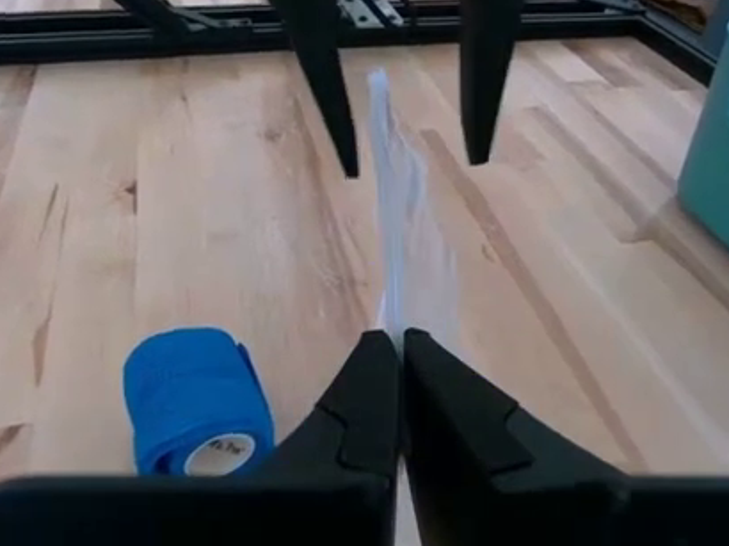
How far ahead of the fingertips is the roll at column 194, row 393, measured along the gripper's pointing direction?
It's 9.6 cm.
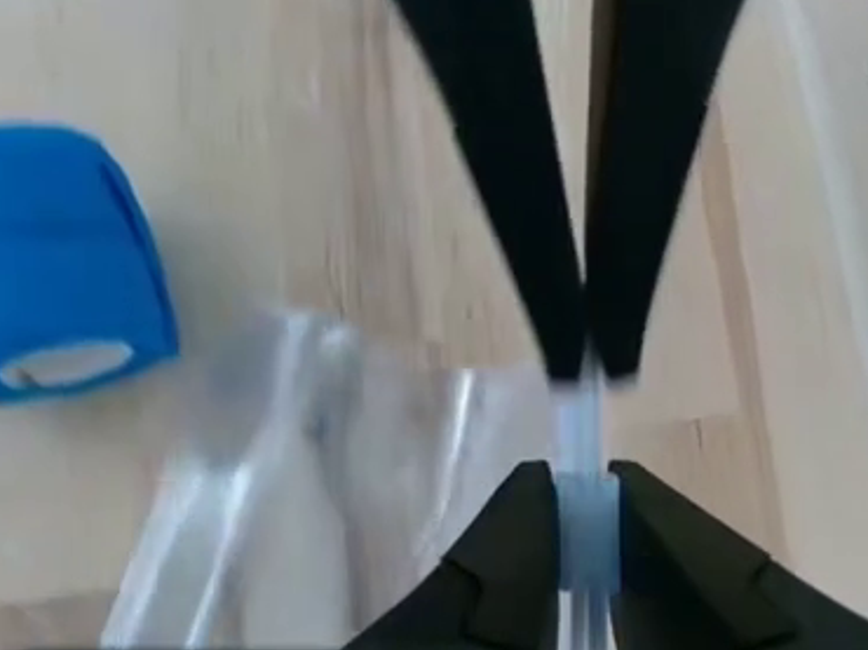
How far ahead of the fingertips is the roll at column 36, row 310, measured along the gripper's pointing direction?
It's 6.0 cm.
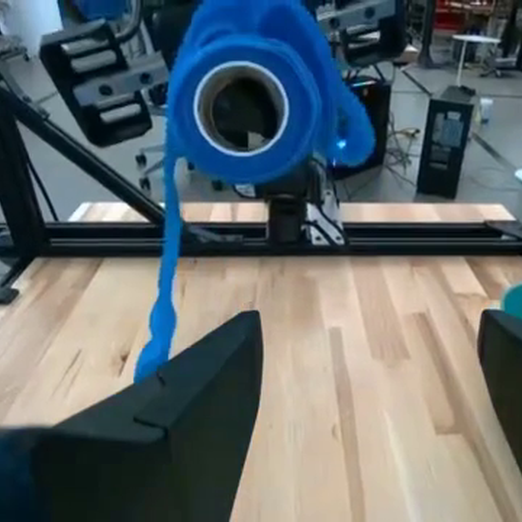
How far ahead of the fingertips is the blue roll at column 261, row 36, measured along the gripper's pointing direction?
It's 6.8 cm.
